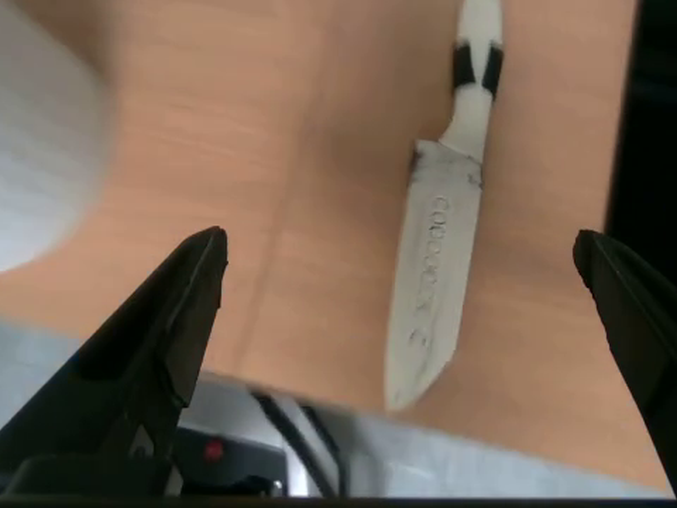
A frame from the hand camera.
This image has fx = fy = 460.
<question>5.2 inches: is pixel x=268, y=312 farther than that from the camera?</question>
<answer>yep</answer>
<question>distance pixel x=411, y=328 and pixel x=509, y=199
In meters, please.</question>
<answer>0.109 meters</answer>
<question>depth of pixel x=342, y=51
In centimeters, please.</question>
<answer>33.7 centimeters</answer>
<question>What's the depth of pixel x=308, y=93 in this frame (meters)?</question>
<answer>0.333 meters</answer>
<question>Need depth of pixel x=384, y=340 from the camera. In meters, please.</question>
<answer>0.292 meters</answer>
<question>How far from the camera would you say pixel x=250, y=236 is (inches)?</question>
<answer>12.4 inches</answer>
